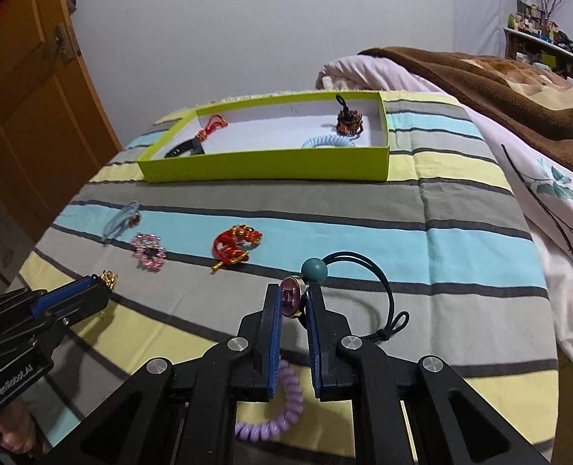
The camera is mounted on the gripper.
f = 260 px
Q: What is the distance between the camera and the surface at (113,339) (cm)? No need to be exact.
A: 15 centimetres, roughly.
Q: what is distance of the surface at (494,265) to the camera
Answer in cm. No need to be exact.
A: 13 centimetres from the camera.
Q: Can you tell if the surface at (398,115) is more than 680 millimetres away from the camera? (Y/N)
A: N.
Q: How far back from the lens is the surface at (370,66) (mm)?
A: 516 millimetres from the camera.
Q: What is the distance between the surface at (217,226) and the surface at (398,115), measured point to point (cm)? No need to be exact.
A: Just about 26 centimetres.
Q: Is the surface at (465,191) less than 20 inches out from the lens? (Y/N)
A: Y.
